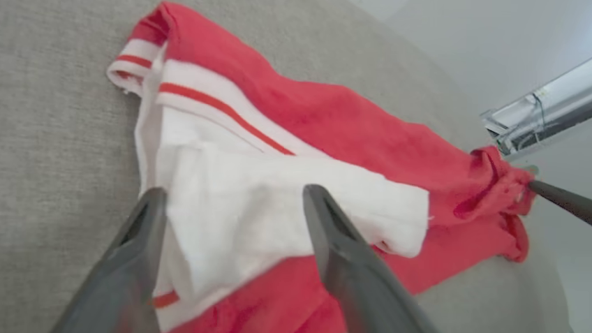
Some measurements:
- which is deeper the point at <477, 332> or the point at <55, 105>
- The point at <477, 332>.
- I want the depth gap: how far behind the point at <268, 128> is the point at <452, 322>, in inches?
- 4.6 inches.
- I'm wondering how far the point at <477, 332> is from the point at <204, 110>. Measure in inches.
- 11.3 inches.
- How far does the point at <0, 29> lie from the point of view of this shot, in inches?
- 4.4 inches.
